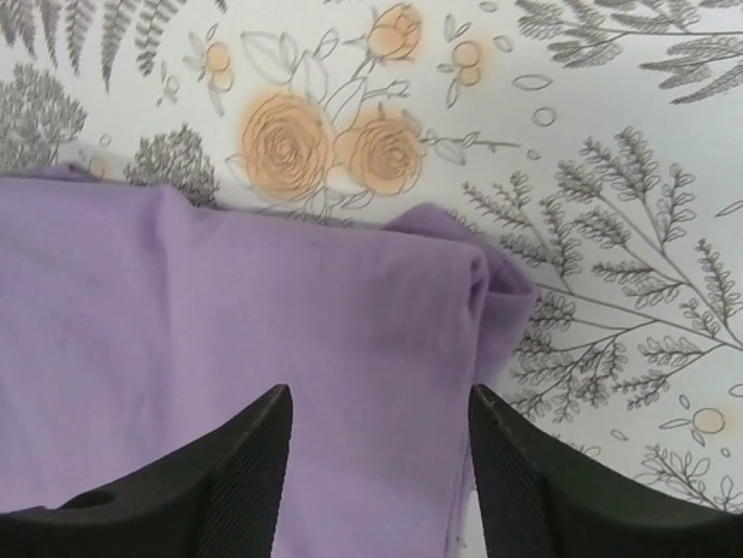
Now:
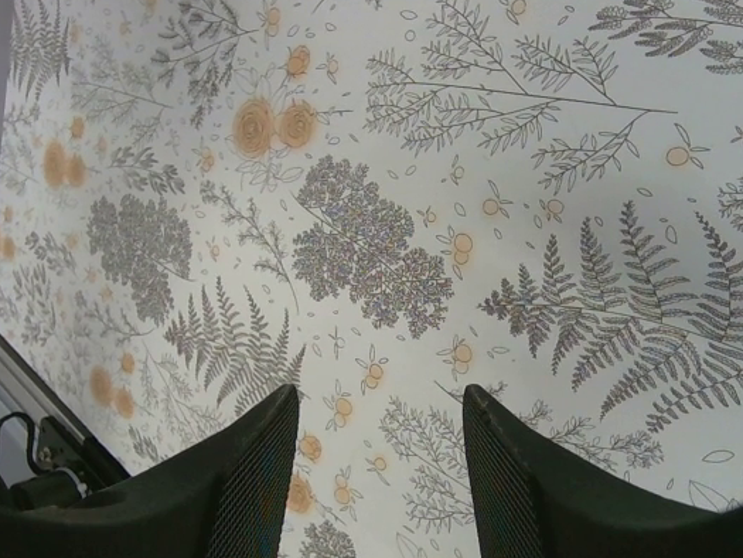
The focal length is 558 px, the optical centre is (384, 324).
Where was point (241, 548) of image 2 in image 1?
on the gripper
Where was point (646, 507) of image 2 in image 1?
on the gripper
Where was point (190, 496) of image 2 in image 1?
on the gripper
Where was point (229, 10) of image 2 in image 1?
out of view
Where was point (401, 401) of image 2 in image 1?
out of view
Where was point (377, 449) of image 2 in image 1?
out of view
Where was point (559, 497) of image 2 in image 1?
on the gripper
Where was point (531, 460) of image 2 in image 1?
on the gripper
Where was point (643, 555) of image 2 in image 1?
on the gripper
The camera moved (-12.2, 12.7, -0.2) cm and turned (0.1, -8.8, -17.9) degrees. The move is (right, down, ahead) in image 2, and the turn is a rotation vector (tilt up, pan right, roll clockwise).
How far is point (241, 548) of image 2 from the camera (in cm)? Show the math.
Match in image 1: it moves with the camera, so can't triangulate
Depth ≈ 9.2 cm
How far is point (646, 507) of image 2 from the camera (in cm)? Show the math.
Match in image 1: it moves with the camera, so can't triangulate
Depth ≈ 7.1 cm
